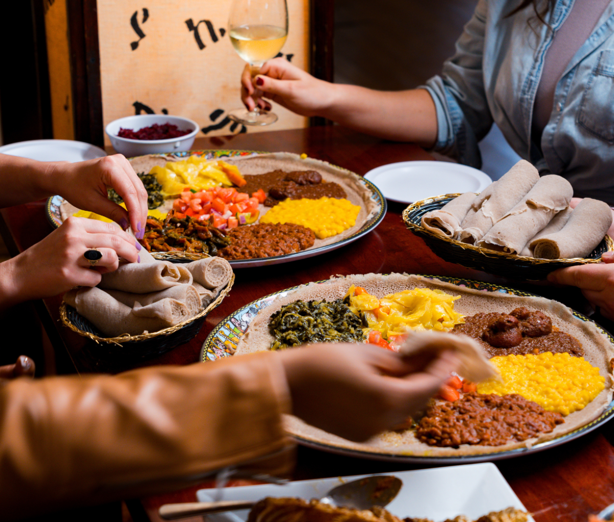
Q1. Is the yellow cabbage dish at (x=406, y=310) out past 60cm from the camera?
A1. yes

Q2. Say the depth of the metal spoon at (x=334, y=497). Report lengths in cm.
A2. 72.5

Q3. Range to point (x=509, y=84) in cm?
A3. 145.4

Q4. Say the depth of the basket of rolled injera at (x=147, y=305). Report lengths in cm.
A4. 89.9

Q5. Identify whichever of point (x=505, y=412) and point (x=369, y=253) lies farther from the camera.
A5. point (x=369, y=253)

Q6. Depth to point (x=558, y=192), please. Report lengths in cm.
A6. 110.1

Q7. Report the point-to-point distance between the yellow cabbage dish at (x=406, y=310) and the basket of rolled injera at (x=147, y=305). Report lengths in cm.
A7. 30.2

